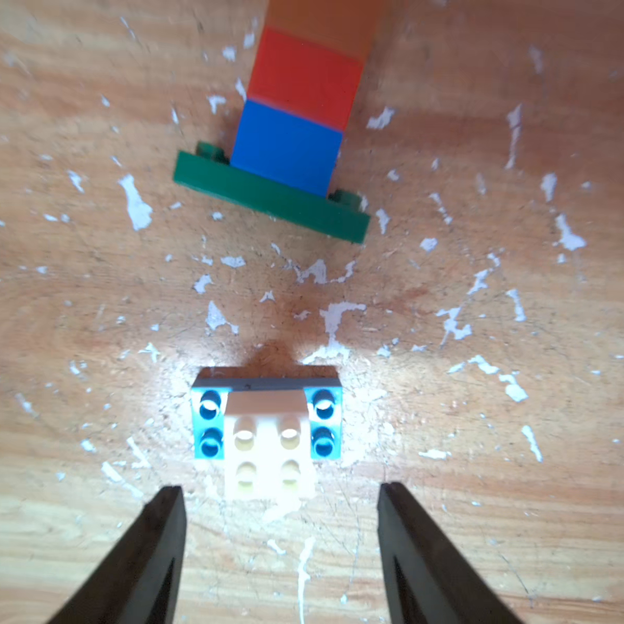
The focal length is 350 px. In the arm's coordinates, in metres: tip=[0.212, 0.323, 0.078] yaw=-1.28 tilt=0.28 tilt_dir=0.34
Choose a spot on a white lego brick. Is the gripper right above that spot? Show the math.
White lego brick: pixel (269, 454)
Going straight down, the gripper lands at: (284, 438)
Error right in the picture ≈ -0.005 m
Error up in the picture ≈ -0.006 m
Picture right, in the arm's axes = (cos(yaw), sin(yaw)) = (cos(-1.28), sin(-1.28)) = (0.287, -0.958)
Picture up, in the arm's axes = (-sin(yaw), cos(yaw)) = (0.958, 0.287)
Move = error right × picture right + error up × picture up = -0.005 × (0.287, -0.958) + (-0.006) × (0.958, 0.287) = (-0.007, 0.003) m
New position = tip + move = (0.212, 0.323) + (-0.007, 0.003) = (0.205, 0.326) m
Distance to move = √((-0.007)² + 0.003²) = 0.008 m
Lined up (within 0.02 m)? 0.008 < 0.02, so yes
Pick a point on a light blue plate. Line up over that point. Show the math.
Light blue plate: pixel (209, 426)
Going straight down, the gripper lands at: (284, 438)
Error right in the picture ≈ -0.031 m
Error up in the picture ≈ -0.007 m, after correcting for the viewing angle (in raw pixels, the point is above the landing spot)
Picture right, in the arm's axes = (cos(yaw), sin(yaw)) = (cos(-1.28), sin(-1.28)) = (0.287, -0.958)
Picture up, in the arm's axes = (-sin(yaw), cos(yaw)) = (0.958, 0.287)
Move = error right × picture right + error up × picture up = -0.031 × (0.287, -0.958) + (-0.007) × (0.958, 0.287) = (-0.016, 0.028) m
New position = tip + move = (0.212, 0.323) + (-0.016, 0.028) = (0.196, 0.351) m
Distance to move = √((-0.016)² + 0.028²) = 0.032 m
Lined up before moving (within 0.02 m)? 0.032 ≥ 0.02, so no
